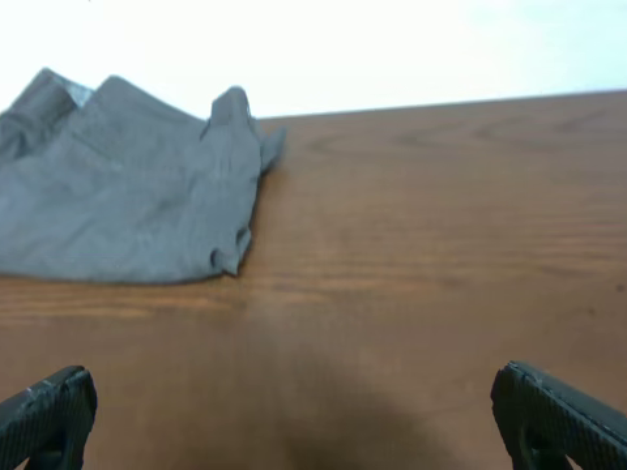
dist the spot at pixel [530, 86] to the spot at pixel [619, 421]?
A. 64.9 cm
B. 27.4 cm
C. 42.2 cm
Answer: A
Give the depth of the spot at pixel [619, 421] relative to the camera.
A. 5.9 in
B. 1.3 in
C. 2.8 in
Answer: C
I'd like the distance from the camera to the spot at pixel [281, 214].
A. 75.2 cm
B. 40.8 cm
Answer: B
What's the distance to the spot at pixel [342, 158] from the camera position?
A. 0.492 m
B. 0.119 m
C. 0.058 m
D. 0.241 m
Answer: A
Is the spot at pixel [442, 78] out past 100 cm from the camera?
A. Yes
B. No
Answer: B
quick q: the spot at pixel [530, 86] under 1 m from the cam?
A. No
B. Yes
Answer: B
